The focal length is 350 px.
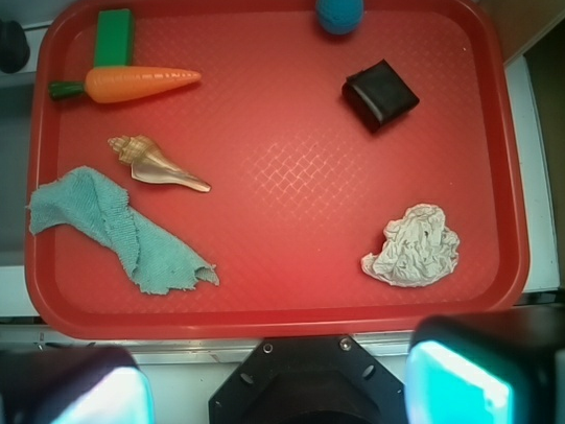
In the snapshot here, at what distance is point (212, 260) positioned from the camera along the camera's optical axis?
0.277 metres

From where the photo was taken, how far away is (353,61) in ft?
0.987

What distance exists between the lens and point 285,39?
0.994ft

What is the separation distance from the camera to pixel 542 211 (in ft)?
0.953

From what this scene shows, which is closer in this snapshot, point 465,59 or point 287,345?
point 287,345

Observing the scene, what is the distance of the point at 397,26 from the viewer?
0.306m

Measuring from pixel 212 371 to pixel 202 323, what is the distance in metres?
0.042

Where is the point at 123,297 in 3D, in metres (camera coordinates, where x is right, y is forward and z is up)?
(-0.129, 0.273, -0.069)

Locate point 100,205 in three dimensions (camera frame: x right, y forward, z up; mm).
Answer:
(-144, 269, 6)

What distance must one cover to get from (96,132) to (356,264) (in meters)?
0.246

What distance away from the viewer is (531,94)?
30.3 centimetres

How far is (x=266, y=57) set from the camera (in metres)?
0.300

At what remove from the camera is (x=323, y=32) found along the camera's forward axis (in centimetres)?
30.4

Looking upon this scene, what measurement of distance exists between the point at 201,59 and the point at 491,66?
0.252 metres

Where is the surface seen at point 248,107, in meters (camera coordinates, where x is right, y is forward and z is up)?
(-0.029, 0.294, 0.089)

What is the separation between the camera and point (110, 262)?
27.6cm

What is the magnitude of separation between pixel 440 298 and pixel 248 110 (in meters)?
0.223

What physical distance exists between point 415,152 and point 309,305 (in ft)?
0.508

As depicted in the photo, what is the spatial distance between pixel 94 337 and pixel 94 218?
0.308 feet
